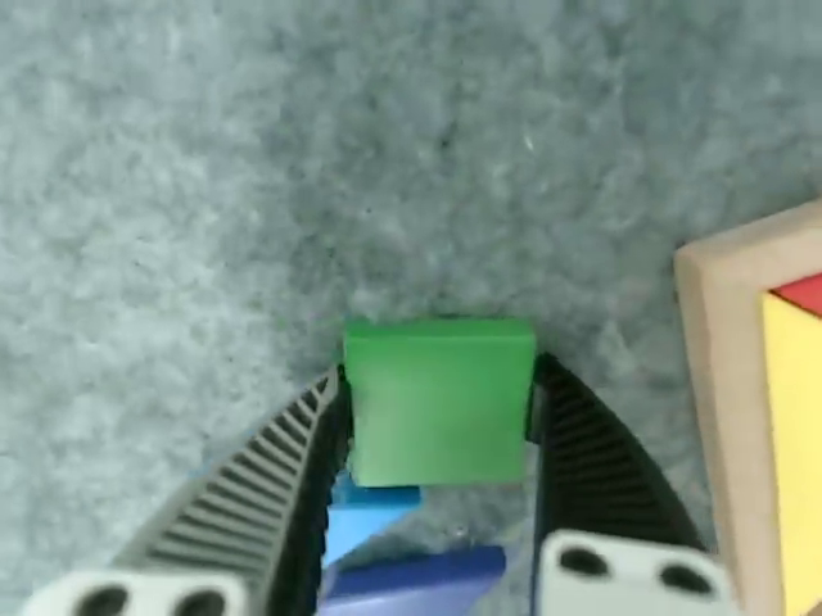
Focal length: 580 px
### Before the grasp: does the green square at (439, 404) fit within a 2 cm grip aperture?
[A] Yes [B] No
[B] No

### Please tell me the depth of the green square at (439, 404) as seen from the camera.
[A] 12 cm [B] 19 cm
[A] 12 cm

